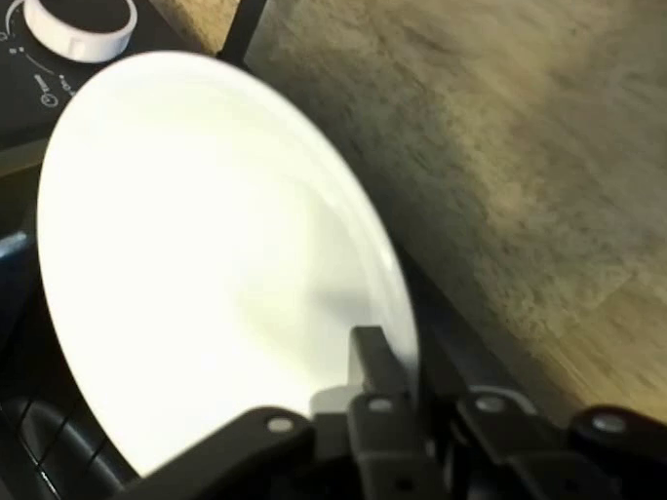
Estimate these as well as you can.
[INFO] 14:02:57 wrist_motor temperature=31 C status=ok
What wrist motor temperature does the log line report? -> 31 C
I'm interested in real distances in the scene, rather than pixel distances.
What's the length of the vector from the point at x=13, y=98 to the point at x=58, y=465? -> around 0.234 meters
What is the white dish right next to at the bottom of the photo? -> the black gripper fingers
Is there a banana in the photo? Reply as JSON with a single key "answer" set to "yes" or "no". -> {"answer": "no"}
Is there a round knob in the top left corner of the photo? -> Yes, there is a round knob in the top left corner.
